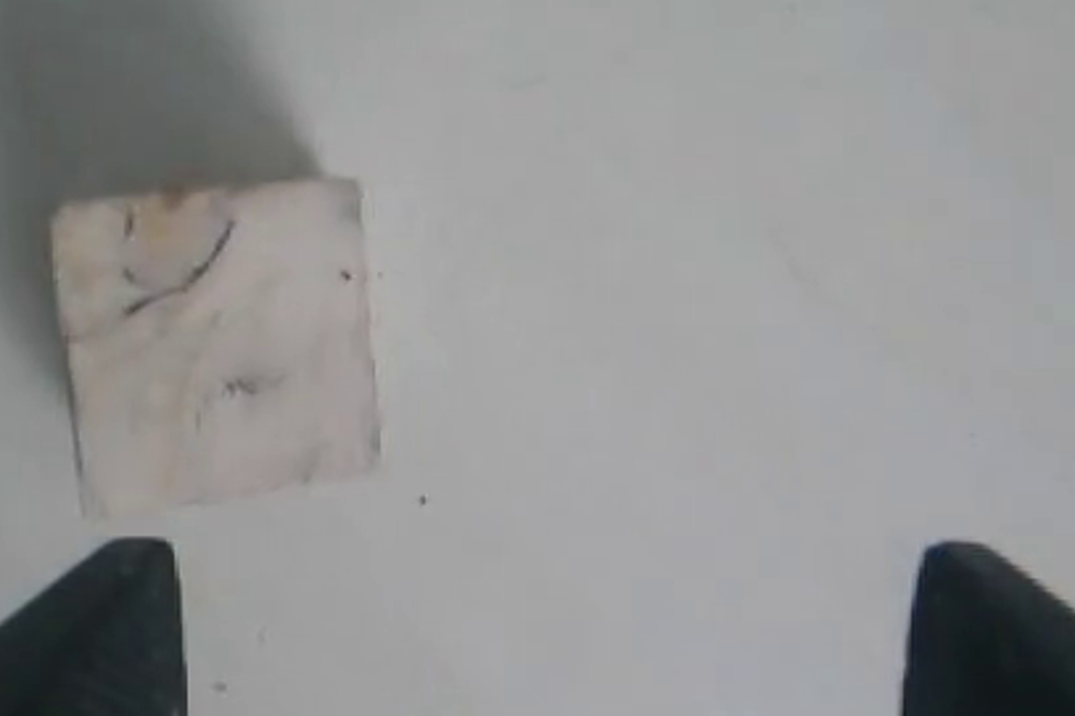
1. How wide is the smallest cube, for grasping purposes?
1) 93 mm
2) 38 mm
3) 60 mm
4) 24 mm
2)
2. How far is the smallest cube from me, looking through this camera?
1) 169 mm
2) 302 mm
1)
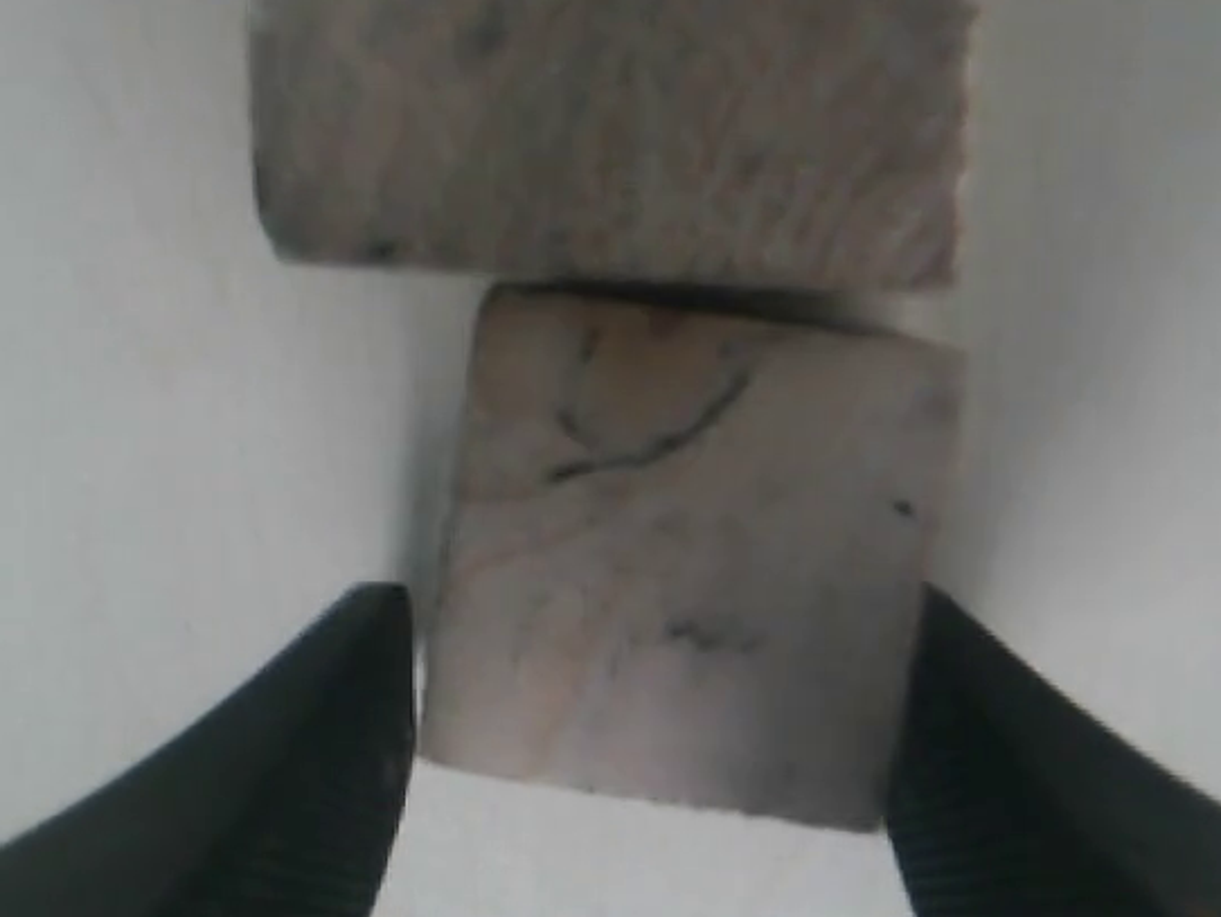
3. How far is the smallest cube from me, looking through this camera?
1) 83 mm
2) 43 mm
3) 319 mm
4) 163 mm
1)
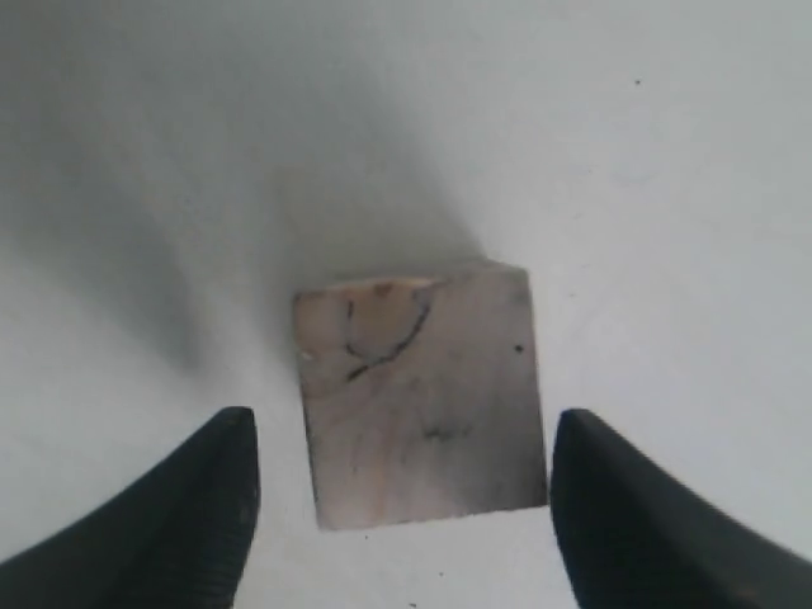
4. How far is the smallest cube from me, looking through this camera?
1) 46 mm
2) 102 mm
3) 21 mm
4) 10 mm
2)
